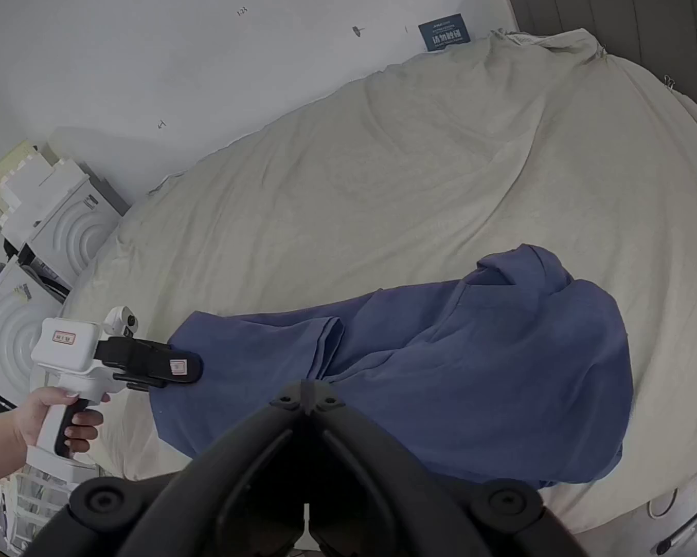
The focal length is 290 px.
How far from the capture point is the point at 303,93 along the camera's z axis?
997mm

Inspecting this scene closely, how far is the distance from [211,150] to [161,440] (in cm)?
128.4

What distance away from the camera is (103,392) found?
0.242 metres

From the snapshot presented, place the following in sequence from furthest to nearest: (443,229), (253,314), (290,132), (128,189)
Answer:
(128,189)
(290,132)
(253,314)
(443,229)

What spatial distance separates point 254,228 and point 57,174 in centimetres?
155.3

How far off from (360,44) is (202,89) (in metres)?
0.681

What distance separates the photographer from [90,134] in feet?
3.387

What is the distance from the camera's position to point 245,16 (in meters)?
0.733

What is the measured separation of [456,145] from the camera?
39.4cm

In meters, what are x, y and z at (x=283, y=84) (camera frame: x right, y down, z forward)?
(-0.239, -0.766, 0.963)

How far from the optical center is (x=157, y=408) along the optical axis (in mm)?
271

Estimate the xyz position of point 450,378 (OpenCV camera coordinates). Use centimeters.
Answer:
(7.3, 7.1, 19.5)

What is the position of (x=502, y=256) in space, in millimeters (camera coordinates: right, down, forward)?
(135, -17, 235)

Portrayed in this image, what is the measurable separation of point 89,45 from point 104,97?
0.301 meters

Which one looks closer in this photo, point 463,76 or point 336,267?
point 336,267

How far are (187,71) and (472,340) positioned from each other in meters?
1.353

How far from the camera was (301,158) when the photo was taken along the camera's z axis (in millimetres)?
589

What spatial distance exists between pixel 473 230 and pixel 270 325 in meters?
0.246

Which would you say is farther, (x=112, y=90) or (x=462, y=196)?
(x=112, y=90)

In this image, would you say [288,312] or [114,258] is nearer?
[288,312]

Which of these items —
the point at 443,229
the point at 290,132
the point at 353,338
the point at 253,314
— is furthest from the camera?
the point at 290,132

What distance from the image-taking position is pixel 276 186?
1.803 ft

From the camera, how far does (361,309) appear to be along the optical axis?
284mm
